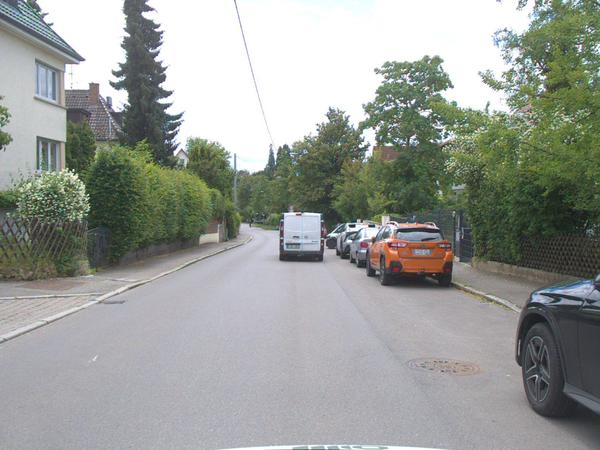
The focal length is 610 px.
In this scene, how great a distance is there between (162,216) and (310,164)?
4950 centimetres

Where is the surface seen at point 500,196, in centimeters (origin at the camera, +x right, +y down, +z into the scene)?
(553, -76, 1659)

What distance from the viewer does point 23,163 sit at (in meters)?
21.5

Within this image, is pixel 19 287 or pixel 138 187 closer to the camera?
pixel 19 287

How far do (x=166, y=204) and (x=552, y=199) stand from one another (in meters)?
14.9

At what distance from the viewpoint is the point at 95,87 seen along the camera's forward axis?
155ft

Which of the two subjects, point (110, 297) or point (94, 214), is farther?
point (94, 214)

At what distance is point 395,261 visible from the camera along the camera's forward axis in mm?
15132

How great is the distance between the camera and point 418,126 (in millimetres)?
40793

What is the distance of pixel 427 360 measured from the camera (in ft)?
22.7

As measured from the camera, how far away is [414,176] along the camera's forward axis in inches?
1621

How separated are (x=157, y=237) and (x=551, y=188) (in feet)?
50.4

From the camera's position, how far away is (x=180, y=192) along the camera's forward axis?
88.4 feet

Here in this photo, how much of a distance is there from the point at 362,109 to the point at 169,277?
27376mm

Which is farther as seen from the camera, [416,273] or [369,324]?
[416,273]

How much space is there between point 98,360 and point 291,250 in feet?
56.9

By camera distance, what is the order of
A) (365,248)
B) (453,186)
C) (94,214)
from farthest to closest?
(453,186), (365,248), (94,214)

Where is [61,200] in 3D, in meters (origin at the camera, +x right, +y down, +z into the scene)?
(-6.11, -0.59, 15.60)

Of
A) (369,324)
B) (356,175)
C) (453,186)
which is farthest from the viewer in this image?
(356,175)

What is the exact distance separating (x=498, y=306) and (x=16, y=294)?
31.1 ft

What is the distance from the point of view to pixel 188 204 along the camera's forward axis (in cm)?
2934

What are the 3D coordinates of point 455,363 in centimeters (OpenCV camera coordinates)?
(174, 149, 678)

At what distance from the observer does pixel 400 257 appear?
15.2 m
